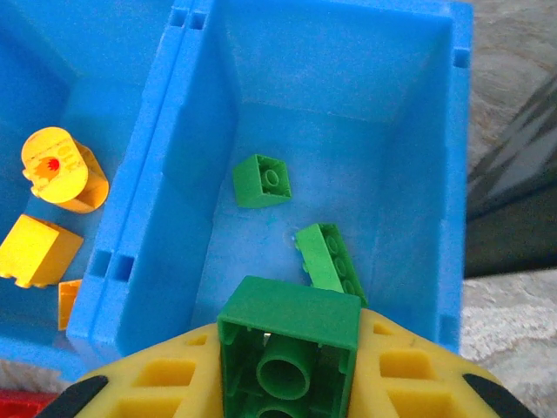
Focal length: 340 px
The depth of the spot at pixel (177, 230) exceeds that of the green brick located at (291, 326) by 0.12 meters.
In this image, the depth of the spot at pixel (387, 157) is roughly 0.27 meters.
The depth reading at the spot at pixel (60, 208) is 0.27 meters.
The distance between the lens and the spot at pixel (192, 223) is 0.21 meters.
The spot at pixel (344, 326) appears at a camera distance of 0.07 meters.
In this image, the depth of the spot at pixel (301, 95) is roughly 0.27 meters.
